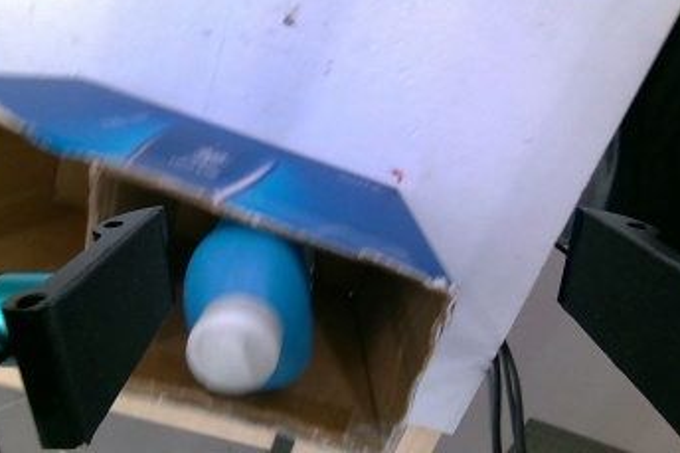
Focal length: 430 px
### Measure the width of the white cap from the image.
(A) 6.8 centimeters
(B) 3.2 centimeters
B

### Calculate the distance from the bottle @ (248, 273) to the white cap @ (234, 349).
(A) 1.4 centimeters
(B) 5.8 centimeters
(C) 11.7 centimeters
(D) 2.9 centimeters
D

